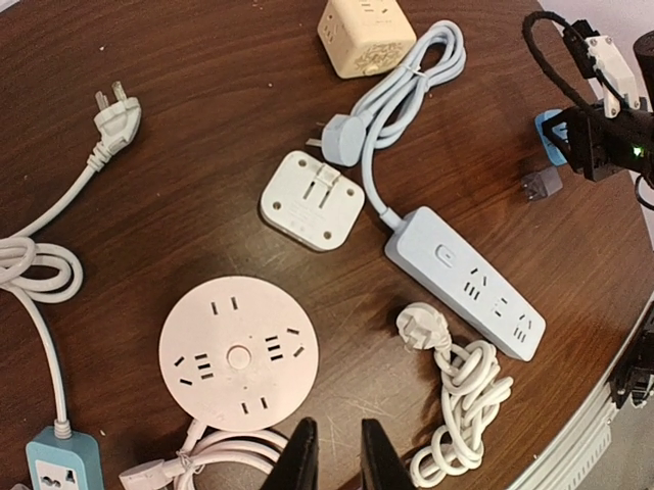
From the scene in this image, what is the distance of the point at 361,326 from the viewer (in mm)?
253

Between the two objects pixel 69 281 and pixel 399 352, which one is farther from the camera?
pixel 399 352

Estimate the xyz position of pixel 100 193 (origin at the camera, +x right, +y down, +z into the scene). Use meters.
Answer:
(-0.168, -0.044, 0.205)

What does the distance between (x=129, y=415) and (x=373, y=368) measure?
7.37 inches

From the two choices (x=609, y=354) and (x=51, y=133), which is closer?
(x=51, y=133)

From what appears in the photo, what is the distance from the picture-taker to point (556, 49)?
0.383m

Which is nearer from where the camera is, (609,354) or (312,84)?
(312,84)

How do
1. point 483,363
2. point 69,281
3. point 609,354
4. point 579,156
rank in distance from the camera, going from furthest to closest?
point 609,354 > point 579,156 > point 483,363 > point 69,281

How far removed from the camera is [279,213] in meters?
0.226

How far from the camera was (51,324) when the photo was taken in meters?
0.186

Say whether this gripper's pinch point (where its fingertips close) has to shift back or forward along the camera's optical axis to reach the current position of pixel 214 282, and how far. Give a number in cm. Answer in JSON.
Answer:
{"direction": "forward", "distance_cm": 10.5}

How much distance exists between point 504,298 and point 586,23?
264 mm

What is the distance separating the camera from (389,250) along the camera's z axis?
9.88 inches

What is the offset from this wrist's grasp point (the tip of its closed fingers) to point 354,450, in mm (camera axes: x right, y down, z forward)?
(13, 102, 150)

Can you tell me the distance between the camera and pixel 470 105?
12.09 inches

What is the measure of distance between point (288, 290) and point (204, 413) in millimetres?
102

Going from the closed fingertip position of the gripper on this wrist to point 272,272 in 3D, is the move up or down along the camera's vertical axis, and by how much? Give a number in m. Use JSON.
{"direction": "up", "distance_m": 0.041}

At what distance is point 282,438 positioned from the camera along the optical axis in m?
0.225

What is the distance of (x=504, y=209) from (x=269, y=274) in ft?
0.752

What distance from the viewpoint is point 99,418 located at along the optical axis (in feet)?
0.622

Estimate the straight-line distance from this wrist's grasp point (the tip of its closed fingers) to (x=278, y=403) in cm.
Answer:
12.2

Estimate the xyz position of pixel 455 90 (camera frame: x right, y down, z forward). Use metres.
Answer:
(0.119, -0.165, 0.303)

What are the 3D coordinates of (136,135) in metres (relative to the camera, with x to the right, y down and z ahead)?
(-0.147, -0.089, 0.215)

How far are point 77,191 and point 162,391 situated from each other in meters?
0.154

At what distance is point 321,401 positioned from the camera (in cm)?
23.9

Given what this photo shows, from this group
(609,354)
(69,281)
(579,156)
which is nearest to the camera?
(69,281)

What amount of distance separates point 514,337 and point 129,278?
12.06 inches
